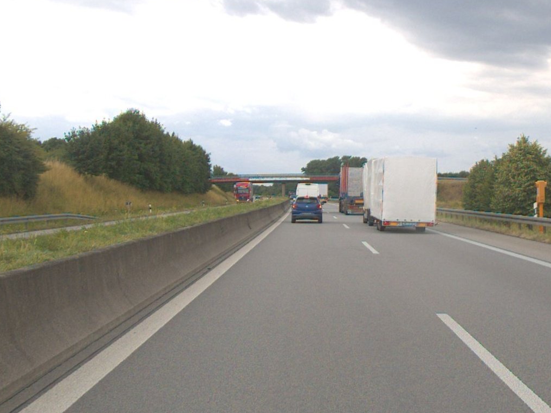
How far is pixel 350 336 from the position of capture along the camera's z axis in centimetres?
957

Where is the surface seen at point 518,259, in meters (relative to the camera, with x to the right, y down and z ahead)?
(6.07, 1.26, 21.53)

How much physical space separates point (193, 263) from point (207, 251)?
2.91m

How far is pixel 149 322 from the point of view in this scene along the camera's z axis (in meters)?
10.6

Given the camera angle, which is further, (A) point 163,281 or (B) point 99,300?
(A) point 163,281

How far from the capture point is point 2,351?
6980 millimetres

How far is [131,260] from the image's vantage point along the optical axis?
473 inches

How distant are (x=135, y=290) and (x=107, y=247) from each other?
2.16 ft

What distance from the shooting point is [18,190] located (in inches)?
2505

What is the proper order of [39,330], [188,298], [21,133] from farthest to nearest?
1. [21,133]
2. [188,298]
3. [39,330]

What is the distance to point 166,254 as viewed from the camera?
14.8m

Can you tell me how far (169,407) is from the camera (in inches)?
251

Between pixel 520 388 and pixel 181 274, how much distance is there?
9181 millimetres

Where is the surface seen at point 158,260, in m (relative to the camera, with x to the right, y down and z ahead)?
(-1.83, 0.81, 13.96)

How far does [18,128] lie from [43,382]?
65611 millimetres

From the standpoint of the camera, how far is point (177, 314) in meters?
11.3

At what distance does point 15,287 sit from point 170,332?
2665 mm

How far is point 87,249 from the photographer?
1140 cm

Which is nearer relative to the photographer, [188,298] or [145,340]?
[145,340]

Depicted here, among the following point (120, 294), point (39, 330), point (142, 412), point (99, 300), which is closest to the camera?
point (142, 412)

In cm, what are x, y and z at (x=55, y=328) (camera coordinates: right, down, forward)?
(-202, 107, 826)

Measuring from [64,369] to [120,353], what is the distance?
904mm

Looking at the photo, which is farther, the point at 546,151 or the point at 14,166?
the point at 546,151
